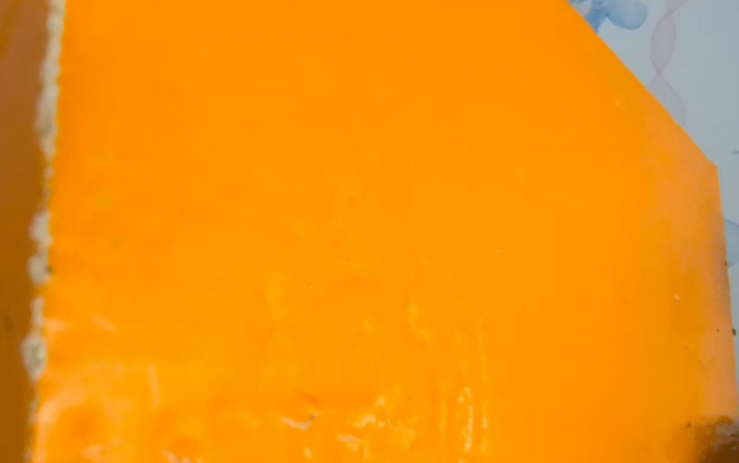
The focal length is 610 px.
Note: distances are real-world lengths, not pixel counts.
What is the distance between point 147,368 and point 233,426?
1.4 centimetres

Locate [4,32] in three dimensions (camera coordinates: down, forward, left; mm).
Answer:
(-21, 62, 41)

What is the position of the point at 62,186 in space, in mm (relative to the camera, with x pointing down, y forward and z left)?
(-4, 55, 30)

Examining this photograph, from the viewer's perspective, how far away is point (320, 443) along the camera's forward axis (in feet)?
0.268

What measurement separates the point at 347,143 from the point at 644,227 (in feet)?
0.551

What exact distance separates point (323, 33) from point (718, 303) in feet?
0.975

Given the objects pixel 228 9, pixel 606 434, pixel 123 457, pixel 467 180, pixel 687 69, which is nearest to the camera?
pixel 123 457

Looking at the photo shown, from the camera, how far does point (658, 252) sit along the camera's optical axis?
0.806 feet

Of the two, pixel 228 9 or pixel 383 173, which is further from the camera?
pixel 383 173

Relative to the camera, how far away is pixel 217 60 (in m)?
0.074

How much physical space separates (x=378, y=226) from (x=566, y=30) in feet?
0.401

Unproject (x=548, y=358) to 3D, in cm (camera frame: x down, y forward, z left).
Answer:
(2.9, 15.7, -4.0)

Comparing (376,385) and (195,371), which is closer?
(195,371)

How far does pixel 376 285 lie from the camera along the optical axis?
9.7cm

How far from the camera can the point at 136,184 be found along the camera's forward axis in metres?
0.062

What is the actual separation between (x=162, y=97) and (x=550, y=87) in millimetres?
130

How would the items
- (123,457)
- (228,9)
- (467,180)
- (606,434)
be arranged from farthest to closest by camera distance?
(606,434) > (467,180) > (228,9) > (123,457)

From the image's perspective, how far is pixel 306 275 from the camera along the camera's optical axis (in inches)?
3.29

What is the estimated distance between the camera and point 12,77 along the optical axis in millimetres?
59

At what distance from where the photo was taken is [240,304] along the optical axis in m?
0.072

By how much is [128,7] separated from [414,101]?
0.196ft

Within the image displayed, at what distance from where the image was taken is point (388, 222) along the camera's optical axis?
10.3 cm

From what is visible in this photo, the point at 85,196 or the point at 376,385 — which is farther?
the point at 376,385
